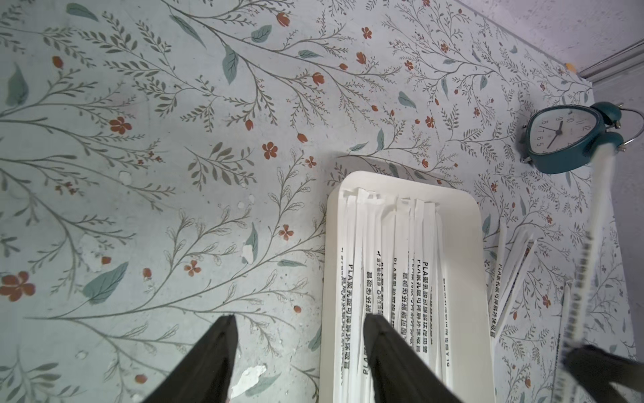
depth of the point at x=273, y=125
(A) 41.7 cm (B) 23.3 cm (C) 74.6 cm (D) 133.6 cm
B
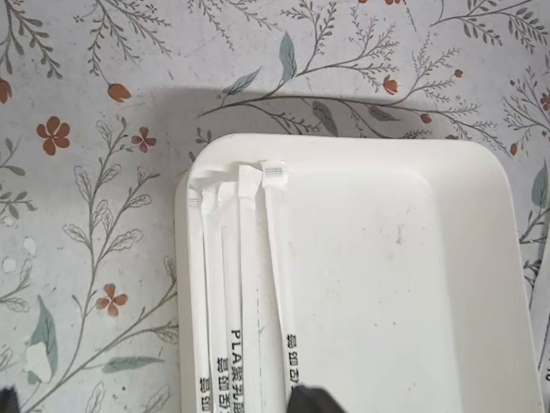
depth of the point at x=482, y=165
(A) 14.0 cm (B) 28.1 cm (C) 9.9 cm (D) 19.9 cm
B
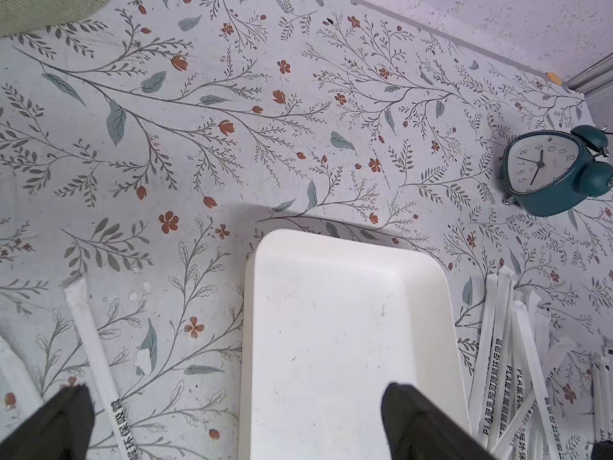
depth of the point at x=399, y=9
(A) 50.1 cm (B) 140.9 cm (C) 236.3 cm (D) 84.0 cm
A
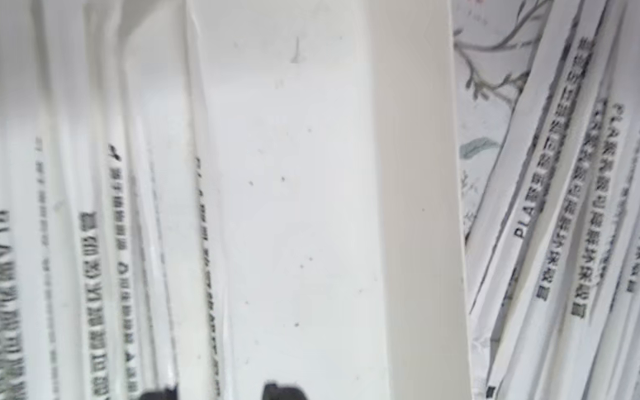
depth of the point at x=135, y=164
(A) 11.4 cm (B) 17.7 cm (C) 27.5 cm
B
